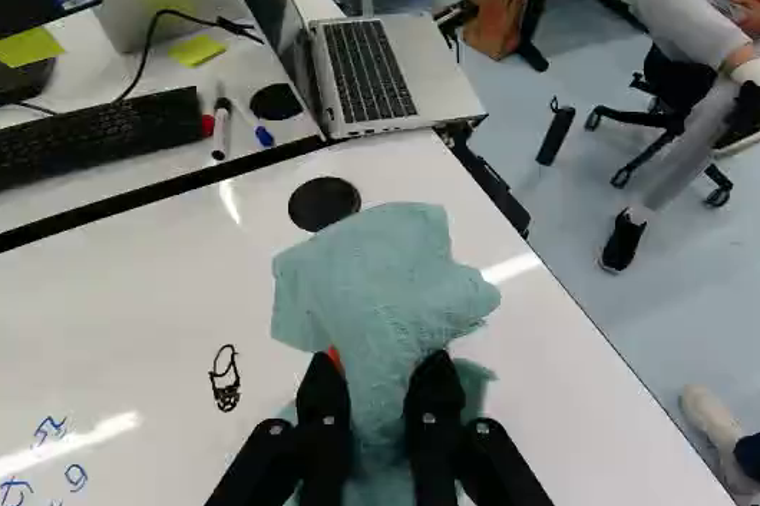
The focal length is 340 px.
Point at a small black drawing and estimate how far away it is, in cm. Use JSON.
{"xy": [227, 377], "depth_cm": 32.1}
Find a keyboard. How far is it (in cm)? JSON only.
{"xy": [62, 149], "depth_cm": 42.8}
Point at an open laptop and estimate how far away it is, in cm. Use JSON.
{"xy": [372, 68], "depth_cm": 53.4}
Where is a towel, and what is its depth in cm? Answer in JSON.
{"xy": [372, 285], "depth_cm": 13.7}
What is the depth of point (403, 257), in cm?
14.3
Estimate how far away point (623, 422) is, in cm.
29.6
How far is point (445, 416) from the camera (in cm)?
13.1
